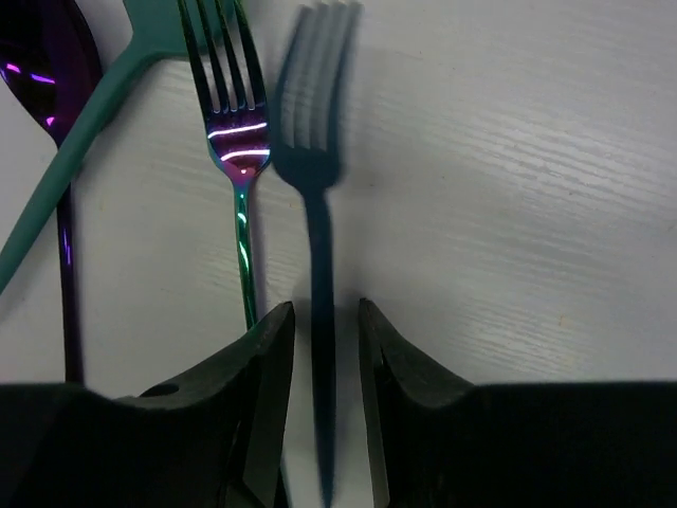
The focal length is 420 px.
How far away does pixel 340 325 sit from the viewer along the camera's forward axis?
0.512ft

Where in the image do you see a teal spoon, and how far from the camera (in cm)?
(86,127), 14.1 cm

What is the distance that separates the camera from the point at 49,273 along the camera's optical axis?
168mm

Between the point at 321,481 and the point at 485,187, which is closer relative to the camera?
the point at 485,187

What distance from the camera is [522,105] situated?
0.133m

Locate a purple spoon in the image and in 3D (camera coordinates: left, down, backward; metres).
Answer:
(42, 74), at (0.096, -0.059, -0.133)

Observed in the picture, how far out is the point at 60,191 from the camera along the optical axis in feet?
0.492

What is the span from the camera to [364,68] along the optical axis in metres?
0.137

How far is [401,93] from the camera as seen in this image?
137 mm

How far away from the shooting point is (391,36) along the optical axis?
134 millimetres

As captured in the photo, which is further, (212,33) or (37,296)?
(37,296)

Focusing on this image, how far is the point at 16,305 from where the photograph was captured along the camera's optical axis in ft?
0.567

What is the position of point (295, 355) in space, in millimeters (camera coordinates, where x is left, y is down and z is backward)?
(17, 38, -162)

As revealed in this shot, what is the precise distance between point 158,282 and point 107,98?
0.068 m

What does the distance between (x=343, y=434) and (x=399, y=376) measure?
0.097 meters

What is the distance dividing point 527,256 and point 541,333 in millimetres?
29

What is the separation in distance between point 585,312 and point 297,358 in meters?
0.105

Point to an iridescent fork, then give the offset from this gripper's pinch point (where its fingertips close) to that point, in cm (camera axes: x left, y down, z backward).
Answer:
[238, 148], offset (3.0, -5.7, 0.5)

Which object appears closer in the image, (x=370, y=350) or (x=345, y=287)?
(x=370, y=350)

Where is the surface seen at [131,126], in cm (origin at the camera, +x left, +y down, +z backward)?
(7.6, -4.7, -15.0)
